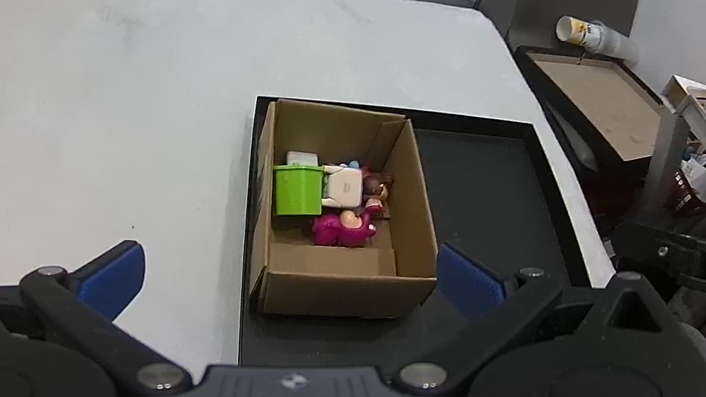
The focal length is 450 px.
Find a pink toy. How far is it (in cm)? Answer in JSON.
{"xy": [345, 228], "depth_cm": 44.6}
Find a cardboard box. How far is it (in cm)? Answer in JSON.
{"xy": [349, 288], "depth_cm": 35.2}
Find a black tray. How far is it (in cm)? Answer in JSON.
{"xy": [493, 187], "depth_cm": 55.2}
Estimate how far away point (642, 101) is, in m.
0.842
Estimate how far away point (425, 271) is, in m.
0.377
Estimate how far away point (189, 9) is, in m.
0.764
